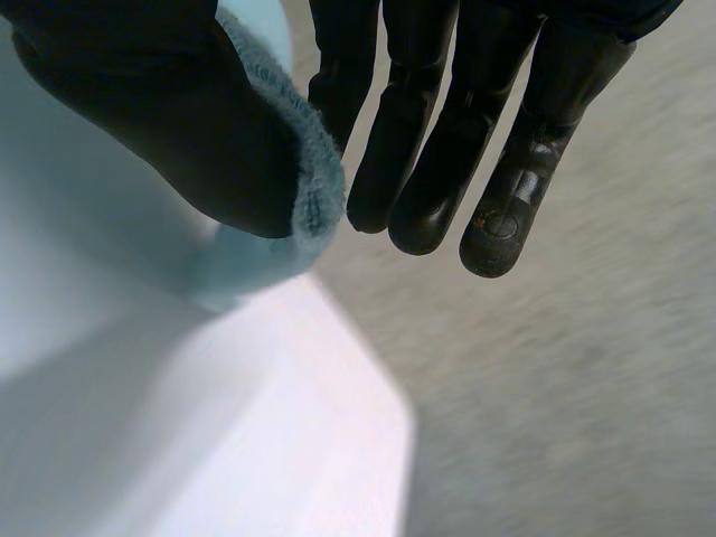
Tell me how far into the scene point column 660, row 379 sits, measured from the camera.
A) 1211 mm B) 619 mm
B
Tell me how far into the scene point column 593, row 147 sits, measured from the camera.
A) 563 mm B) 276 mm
A
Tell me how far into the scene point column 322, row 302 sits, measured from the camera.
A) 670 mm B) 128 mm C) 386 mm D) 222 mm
A
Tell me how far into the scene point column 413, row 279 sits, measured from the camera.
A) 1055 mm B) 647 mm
B
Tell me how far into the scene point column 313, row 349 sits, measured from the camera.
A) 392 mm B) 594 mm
B
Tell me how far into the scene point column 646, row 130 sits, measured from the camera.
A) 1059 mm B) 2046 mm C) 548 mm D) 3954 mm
C
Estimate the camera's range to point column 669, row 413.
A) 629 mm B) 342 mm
A
